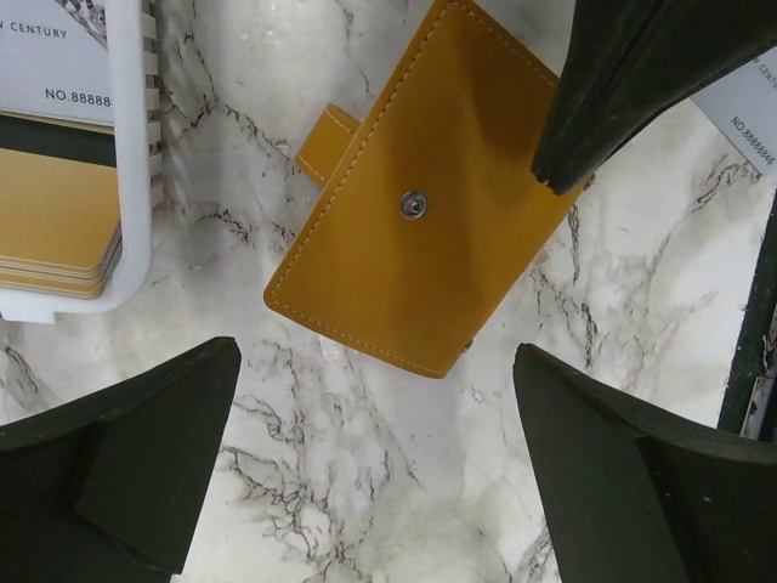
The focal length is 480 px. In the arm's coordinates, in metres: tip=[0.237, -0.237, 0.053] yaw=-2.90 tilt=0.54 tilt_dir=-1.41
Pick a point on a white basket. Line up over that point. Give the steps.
White basket: pixel (130, 23)
Going straight down, the gripper lands at: (371, 339)
Gap right in the image: about -0.053 m
Gap up in the image: about 0.090 m
Image right, in the arm's axes = (cos(yaw), sin(yaw)) = (cos(-2.90), sin(-2.90)) = (-0.971, -0.239)
Image up, in the arm's axes = (-sin(yaw), cos(yaw)) = (0.239, -0.971)
Move = gap right * image right + gap up * image up = -0.053 * (-0.971, -0.239) + 0.090 * (0.239, -0.971) = (0.073, -0.075) m
New position = tip + move = (0.237, -0.237) + (0.073, -0.075) = (0.310, -0.312) m
Length of the move = sqrt(0.073^2 + (-0.075)^2) = 0.105 m
Lined up to begin with (within 0.02 m)? 0.105 >= 0.02, so no
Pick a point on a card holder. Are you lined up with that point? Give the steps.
Card holder: pixel (432, 215)
Going straight down, the gripper lands at: (371, 339)
Gap right in the image: about 0.020 m
Gap up in the image: about 0.042 m
Image right, in the arm's axes = (cos(yaw), sin(yaw)) = (cos(-2.90), sin(-2.90)) = (-0.971, -0.239)
Image up, in the arm's axes = (-sin(yaw), cos(yaw)) = (0.239, -0.971)
Move = gap right * image right + gap up * image up = 0.020 * (-0.971, -0.239) + 0.042 * (0.239, -0.971) = (-0.009, -0.046) m
New position = tip + move = (0.237, -0.237) + (-0.009, -0.046) = (0.228, -0.283) m
Length of the move = sqrt((-0.009)^2 + (-0.046)^2) = 0.047 m
Lined up (within 0.02 m)? 0.047 >= 0.02, so no
